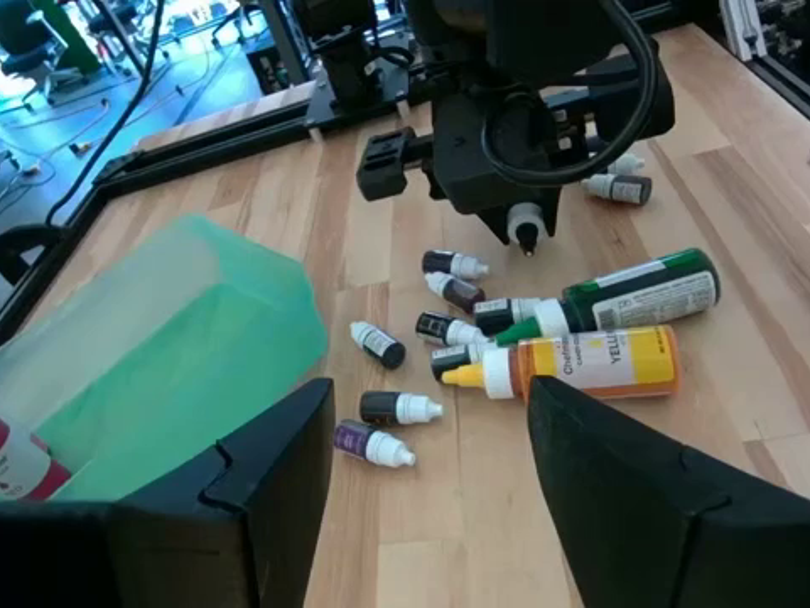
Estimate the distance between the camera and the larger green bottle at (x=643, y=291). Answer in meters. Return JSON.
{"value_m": 0.292}
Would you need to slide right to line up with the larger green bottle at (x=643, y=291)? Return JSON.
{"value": true}
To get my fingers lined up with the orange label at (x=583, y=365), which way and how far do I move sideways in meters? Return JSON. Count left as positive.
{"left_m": -0.088}
